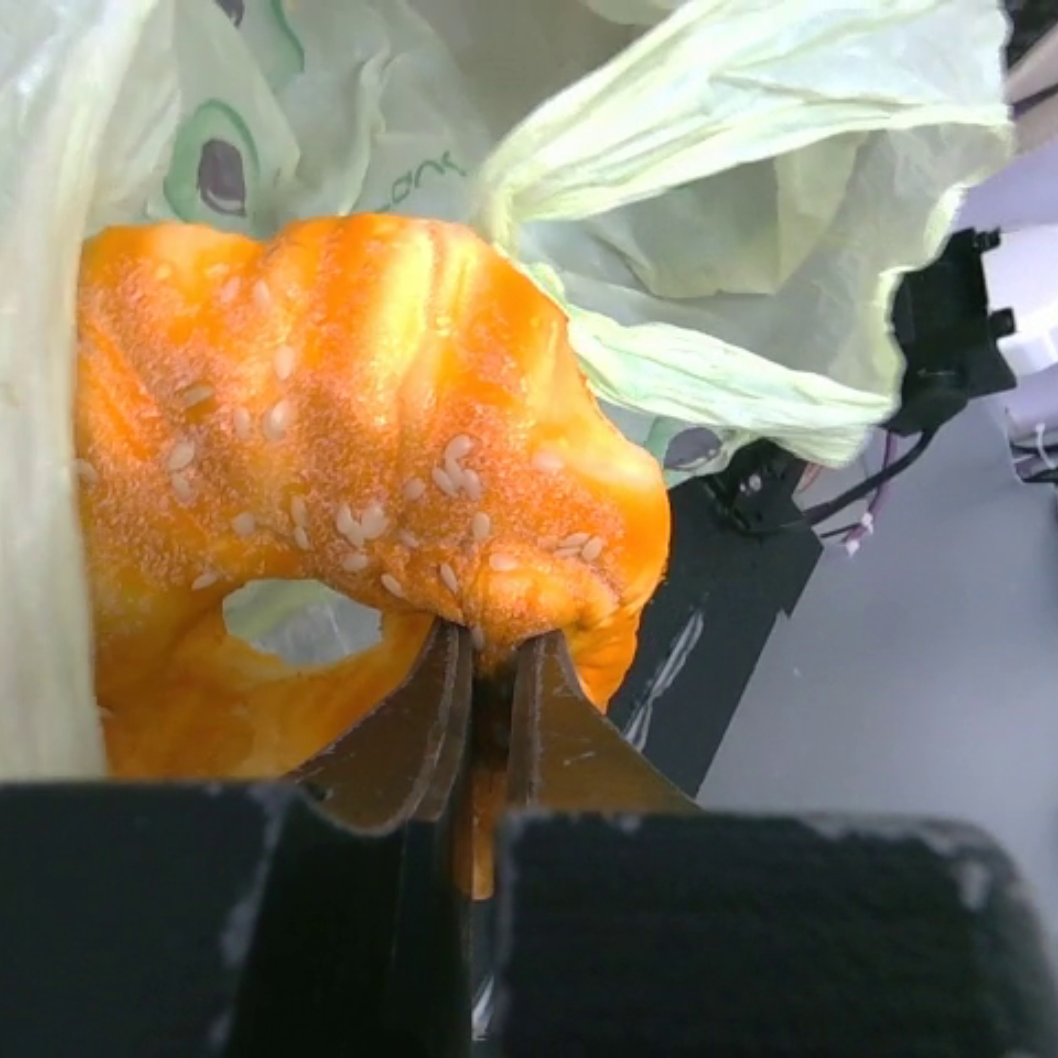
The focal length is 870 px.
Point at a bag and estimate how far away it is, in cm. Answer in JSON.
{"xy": [759, 232], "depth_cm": 20.6}
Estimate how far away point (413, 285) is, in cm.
11.8
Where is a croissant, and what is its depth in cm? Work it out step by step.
Position in the image: (349, 402)
Edges: (81, 507), (660, 476)
Apparent size = sqrt((660 - 81)**2 + (507 - 476)**2) = 580 px
True size ~ 8.3 cm
Depth = focal length * true size / apparent size = 870 * 8.3 / 580 = 12.5 cm
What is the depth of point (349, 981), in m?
0.05
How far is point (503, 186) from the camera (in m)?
0.14
